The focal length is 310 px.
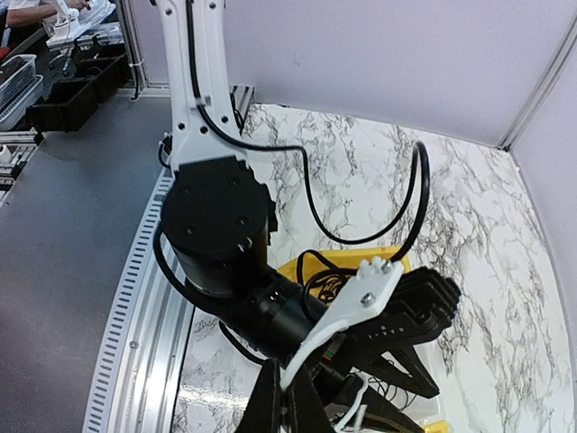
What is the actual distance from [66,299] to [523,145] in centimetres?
109.0

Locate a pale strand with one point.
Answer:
[354, 410]

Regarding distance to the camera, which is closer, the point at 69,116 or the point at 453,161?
the point at 69,116

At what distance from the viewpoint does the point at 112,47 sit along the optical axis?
0.726 meters

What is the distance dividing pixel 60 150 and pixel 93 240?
0.287 meters

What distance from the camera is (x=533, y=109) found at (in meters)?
0.602

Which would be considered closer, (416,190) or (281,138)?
(416,190)

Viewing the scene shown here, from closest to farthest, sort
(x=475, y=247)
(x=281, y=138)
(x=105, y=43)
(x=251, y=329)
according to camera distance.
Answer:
(x=251, y=329)
(x=475, y=247)
(x=281, y=138)
(x=105, y=43)

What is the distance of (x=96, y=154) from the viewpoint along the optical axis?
1.882ft

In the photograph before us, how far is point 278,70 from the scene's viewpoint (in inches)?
26.97

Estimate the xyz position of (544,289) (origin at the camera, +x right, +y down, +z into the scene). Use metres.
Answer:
(0.537, 0.152, 0.461)

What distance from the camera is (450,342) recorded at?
0.406 meters

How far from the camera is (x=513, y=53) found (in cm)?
52.2

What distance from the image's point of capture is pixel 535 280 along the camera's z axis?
1.542 feet

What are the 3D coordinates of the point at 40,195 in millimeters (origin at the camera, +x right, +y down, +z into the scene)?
(-495, -39, 506)

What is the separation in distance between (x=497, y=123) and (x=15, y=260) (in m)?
1.171

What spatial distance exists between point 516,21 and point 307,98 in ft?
1.816

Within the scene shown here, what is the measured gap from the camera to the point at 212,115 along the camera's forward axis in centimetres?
22.3
